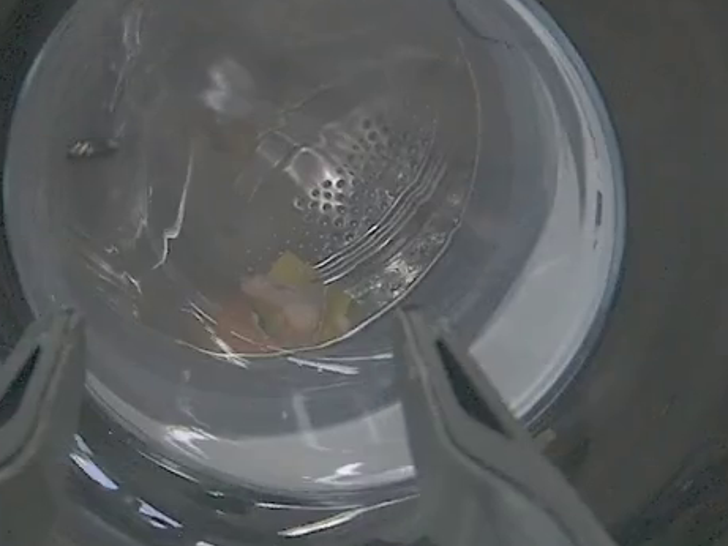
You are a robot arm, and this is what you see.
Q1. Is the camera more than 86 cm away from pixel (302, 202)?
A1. no

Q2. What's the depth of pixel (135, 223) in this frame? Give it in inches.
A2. 18.0

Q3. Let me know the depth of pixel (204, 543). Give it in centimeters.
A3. 44.0

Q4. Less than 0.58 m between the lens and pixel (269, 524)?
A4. yes

